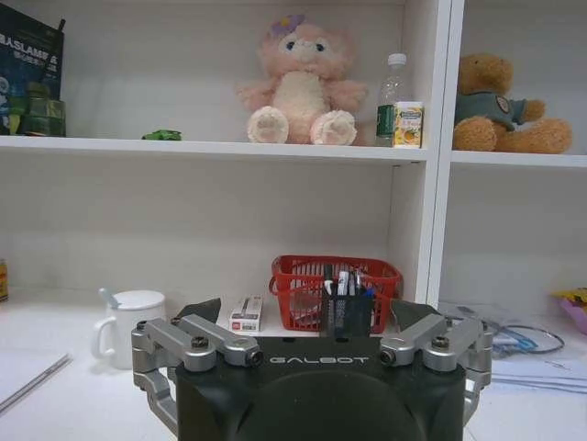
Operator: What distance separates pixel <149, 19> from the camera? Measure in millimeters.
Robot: Close to 798 mm.
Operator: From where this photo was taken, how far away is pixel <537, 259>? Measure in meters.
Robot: 0.811 m.
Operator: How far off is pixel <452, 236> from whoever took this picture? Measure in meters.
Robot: Estimated at 0.817 m.
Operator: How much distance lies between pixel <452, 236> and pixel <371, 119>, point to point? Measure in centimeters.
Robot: Straight line: 32.3 cm.
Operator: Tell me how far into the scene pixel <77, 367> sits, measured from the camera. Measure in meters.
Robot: 0.530 m, roughly.
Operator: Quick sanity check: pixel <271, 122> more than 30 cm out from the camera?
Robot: yep
